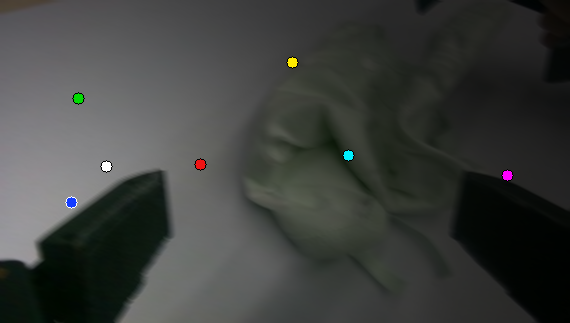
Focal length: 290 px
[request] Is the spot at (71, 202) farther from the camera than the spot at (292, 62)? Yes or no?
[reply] no
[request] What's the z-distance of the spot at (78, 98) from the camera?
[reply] about 17.5 cm
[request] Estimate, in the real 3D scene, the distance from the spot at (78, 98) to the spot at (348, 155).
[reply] about 16.3 cm
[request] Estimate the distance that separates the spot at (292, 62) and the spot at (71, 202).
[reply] about 17.3 cm
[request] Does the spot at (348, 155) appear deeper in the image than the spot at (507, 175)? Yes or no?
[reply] no
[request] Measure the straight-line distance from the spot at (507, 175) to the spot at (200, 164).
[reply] about 19.9 cm
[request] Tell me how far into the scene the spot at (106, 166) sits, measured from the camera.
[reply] about 15.1 cm
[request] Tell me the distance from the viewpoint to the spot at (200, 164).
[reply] about 16.0 cm
